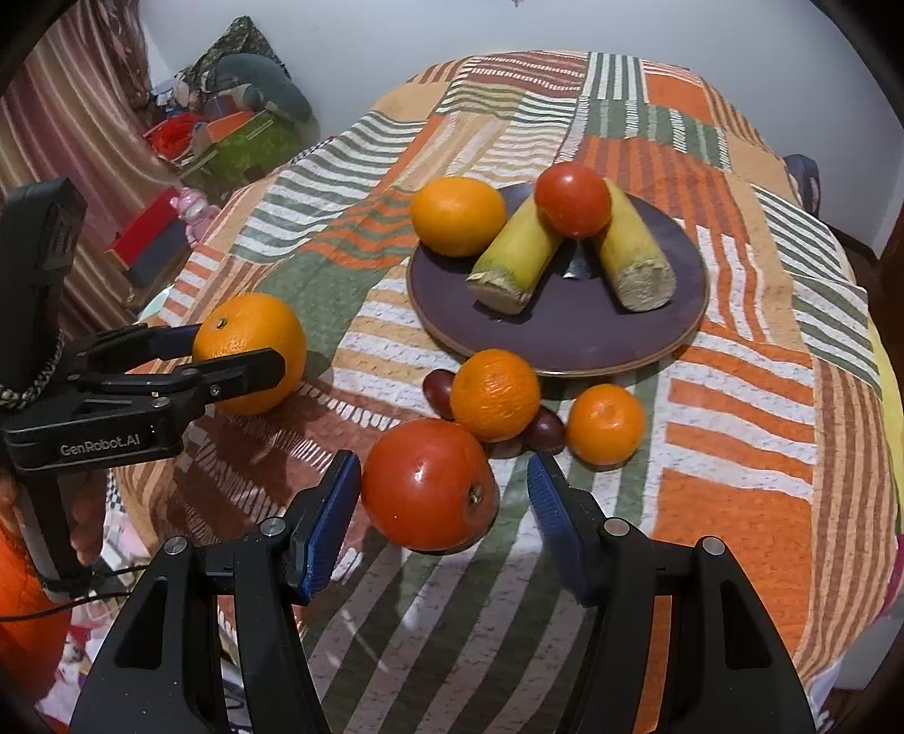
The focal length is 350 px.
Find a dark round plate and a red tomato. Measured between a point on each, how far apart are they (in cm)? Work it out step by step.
Dark round plate: pixel (565, 333), depth ≈ 17.9 cm
Red tomato: pixel (428, 484), depth ≈ 10.4 cm
Gap across the image ≈ 8.9 cm
Depth gap = 17.9 - 10.4 = 7.5 cm
Straight-line distance = √(gap across the image² + depth gap²) = √(8.9² + 7.5²) = 11.6 cm
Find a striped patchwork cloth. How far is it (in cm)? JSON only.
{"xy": [734, 362], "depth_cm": 14.4}
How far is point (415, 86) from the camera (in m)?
0.426
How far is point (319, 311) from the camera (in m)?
0.234
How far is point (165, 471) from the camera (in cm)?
19.8
